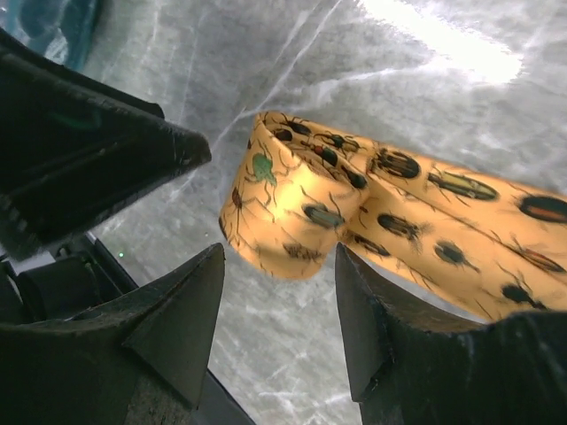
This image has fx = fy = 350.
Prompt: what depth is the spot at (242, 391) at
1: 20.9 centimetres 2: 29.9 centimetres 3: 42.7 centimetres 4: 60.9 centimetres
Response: 2

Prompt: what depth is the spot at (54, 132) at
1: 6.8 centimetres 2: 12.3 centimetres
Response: 2

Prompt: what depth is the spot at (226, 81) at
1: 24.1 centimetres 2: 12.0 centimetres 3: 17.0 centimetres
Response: 1

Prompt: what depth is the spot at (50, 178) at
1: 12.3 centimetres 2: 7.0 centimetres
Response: 1

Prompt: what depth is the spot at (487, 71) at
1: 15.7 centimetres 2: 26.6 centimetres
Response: 1

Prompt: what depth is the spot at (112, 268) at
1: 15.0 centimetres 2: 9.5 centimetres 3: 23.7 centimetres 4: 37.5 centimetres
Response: 4

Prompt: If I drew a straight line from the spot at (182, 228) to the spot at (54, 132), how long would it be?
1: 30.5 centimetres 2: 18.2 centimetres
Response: 2

